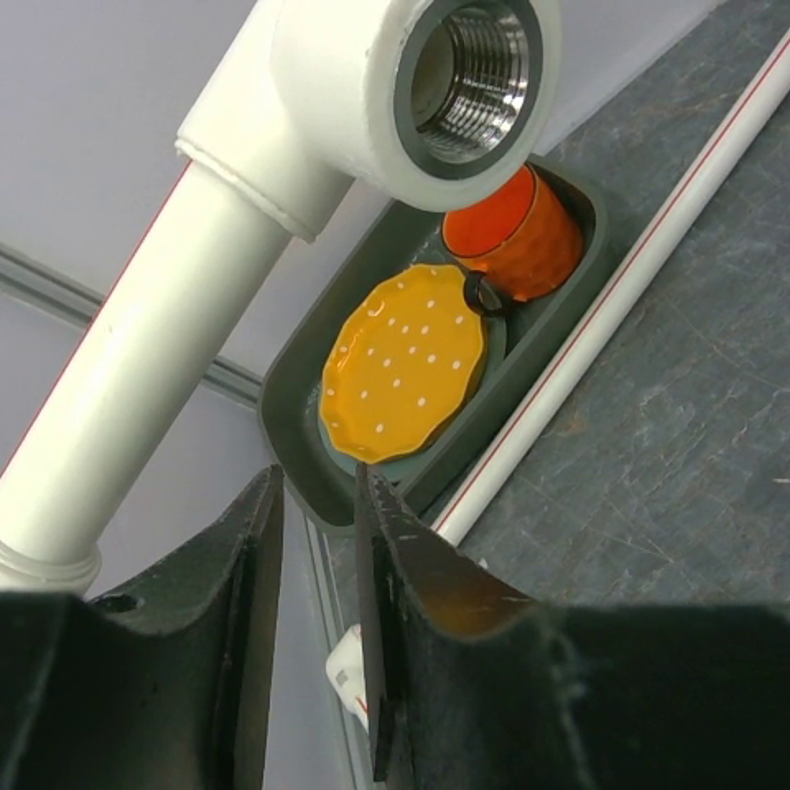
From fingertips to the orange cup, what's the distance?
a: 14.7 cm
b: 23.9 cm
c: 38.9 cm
c
